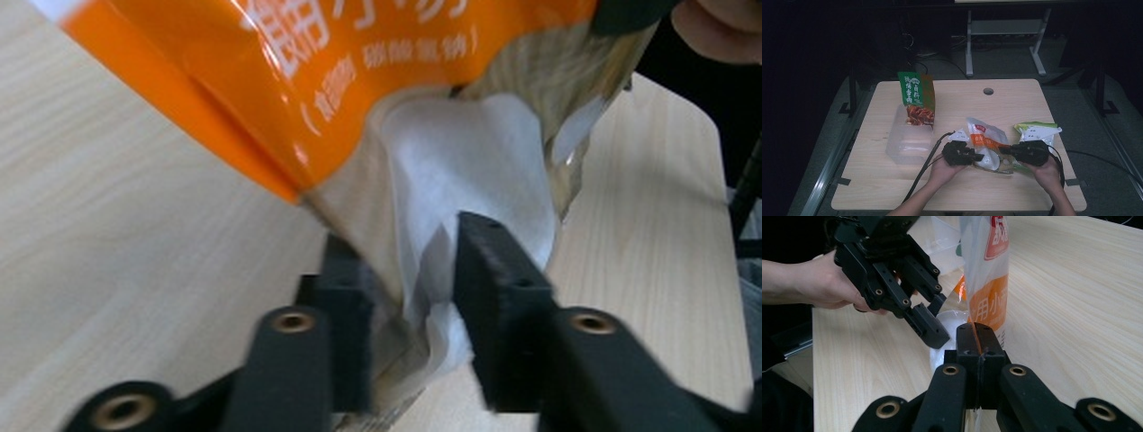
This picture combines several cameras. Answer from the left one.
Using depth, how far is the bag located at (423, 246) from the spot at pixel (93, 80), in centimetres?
approximately 16.8 cm
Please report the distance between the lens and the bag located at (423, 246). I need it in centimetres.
approximately 9.2 cm
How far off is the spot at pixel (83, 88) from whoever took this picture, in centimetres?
approximately 18.1 cm
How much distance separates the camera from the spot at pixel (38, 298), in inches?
approximately 5.1 in
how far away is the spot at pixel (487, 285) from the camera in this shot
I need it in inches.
approximately 3.1 in
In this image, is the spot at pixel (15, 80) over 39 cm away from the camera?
no
